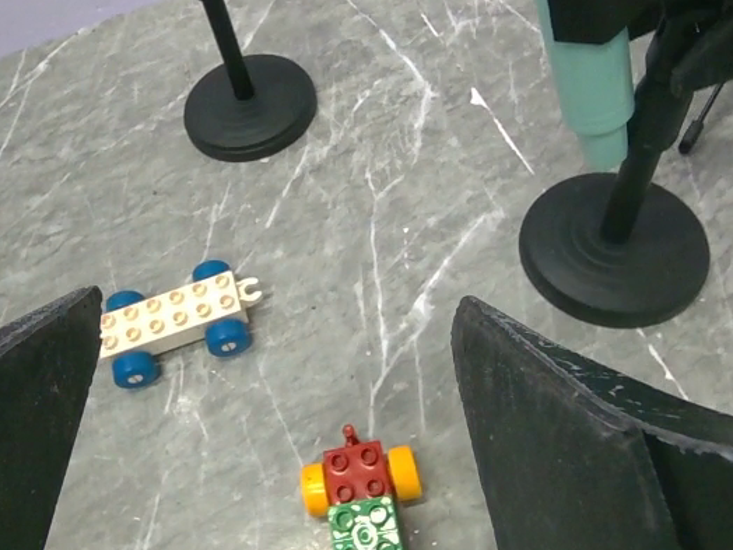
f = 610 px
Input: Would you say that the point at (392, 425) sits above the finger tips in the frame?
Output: No.
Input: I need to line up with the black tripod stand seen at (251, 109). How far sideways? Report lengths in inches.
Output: 1.5in to the left.
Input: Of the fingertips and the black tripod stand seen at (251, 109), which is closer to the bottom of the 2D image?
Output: The fingertips are nearer the bottom of the 2D image than the black tripod stand seen at (251, 109).
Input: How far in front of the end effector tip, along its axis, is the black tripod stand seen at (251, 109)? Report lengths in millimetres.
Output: 314mm or so.
